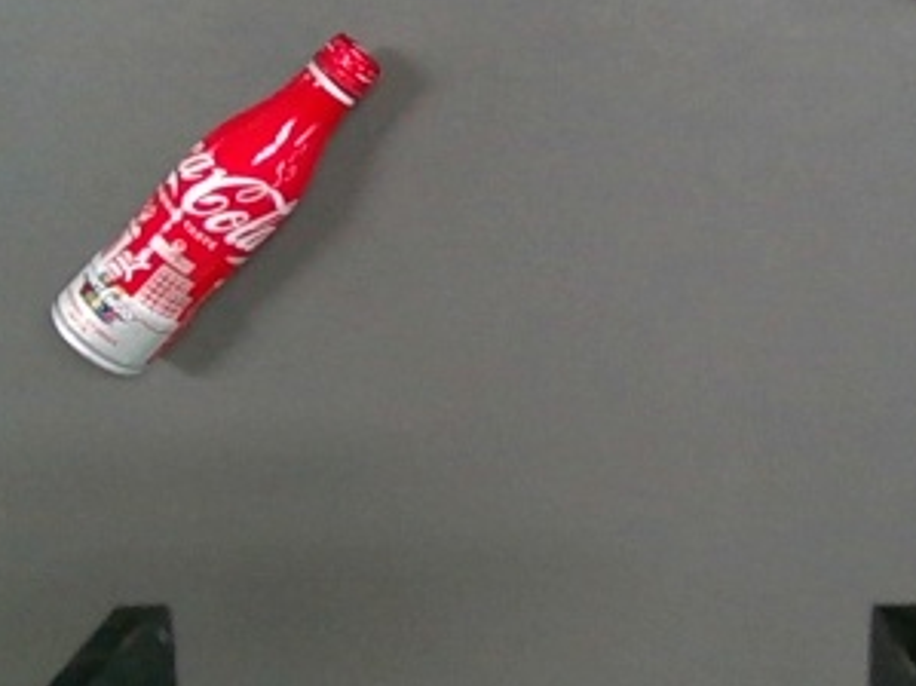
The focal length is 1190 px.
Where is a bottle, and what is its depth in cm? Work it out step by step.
Position in the image: (240, 182)
Endpoints: (80, 353), (363, 51)
Span in the image = √((363 − 80)² + (353 − 51)²) = 414 px
Physical span ≈ 18.7 cm
Depth = focal length × physical span / span in the image = 1190 × 18.7 / 414 = 53.8 cm
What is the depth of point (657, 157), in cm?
57.6
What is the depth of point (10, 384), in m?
0.584
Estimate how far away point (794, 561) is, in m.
0.595
